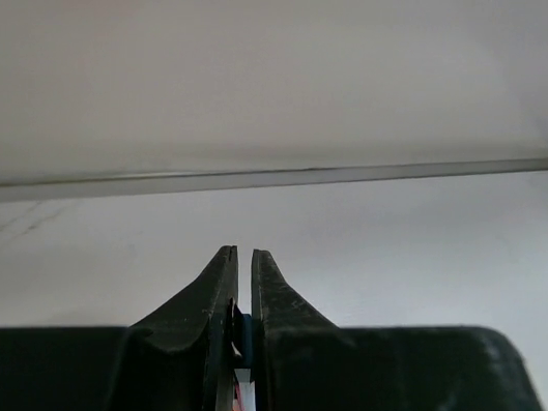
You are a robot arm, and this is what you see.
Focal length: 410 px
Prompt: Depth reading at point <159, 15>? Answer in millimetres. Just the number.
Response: 296

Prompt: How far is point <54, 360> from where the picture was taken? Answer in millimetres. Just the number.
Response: 32

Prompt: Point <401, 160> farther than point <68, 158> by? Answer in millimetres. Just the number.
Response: 217

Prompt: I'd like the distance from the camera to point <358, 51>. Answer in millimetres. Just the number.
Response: 389

